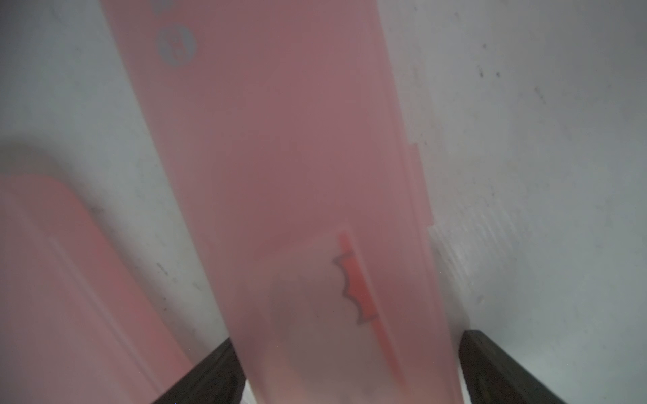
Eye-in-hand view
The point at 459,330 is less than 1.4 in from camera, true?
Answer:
No
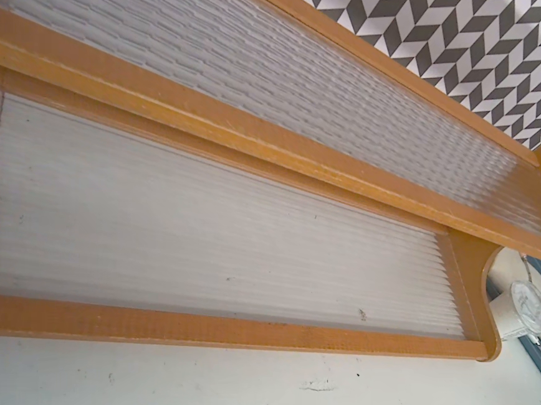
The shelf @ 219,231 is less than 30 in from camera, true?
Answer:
Yes
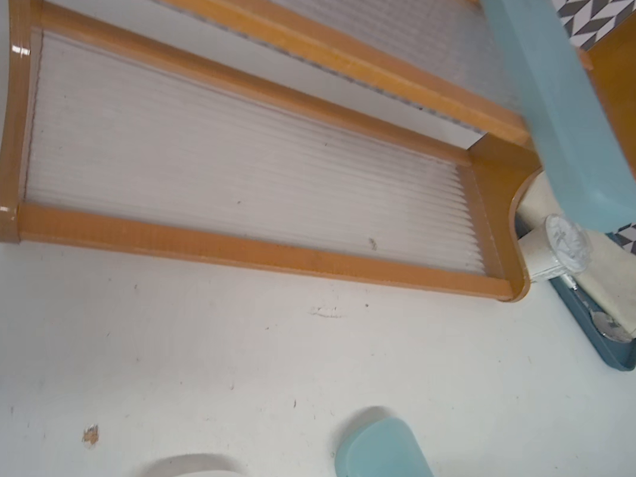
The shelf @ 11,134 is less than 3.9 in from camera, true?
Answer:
No
